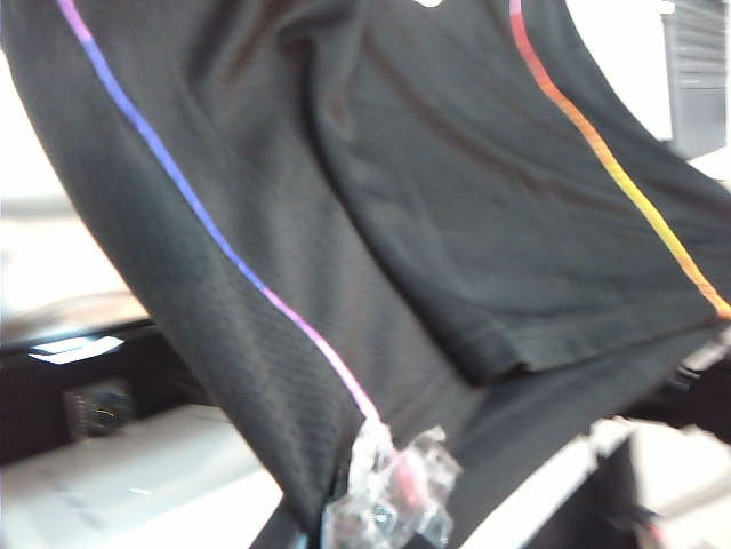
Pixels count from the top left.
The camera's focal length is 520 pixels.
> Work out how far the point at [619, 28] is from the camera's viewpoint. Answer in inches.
21.2 in
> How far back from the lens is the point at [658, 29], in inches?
24.7 in
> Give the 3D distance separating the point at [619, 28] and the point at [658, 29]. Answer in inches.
5.2 in
